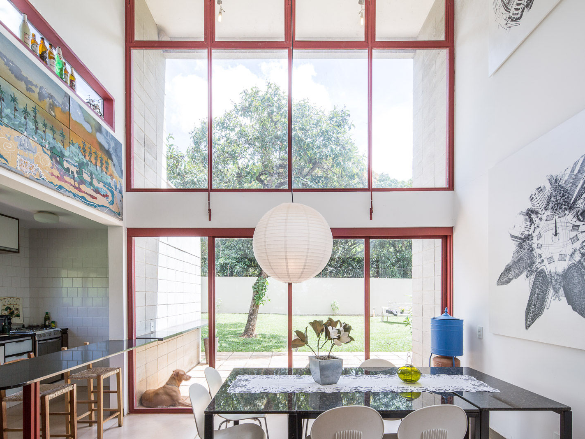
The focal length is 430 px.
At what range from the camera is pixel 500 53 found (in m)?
3.81

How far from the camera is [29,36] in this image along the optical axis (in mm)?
3159

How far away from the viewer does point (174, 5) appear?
5.23m

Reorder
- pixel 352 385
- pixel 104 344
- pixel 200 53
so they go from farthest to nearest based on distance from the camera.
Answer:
pixel 200 53, pixel 104 344, pixel 352 385

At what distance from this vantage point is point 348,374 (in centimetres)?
340

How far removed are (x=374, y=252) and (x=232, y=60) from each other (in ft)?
9.50

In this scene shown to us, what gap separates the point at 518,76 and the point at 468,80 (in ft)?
3.68

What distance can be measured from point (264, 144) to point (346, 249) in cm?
160

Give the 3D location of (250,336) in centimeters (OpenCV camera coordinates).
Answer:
(-50, 137, 498)

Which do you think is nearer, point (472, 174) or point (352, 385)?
point (352, 385)

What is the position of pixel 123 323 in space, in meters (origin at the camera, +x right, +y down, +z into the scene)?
(-1.92, 1.17, 4.83)

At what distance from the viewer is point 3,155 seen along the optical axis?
265 centimetres

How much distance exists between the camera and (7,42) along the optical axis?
2.73m

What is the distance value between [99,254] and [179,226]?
193 cm

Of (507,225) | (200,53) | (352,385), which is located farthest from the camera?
(200,53)

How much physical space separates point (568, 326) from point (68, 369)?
3462 mm

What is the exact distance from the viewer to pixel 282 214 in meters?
2.90

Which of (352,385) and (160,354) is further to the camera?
(160,354)

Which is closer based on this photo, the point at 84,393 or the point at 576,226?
the point at 576,226

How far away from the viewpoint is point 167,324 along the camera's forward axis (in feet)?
16.7

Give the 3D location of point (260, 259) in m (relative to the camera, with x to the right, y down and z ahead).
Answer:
(-0.22, 0.28, 2.98)

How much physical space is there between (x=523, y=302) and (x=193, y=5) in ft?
15.8

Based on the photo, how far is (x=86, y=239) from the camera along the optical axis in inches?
244
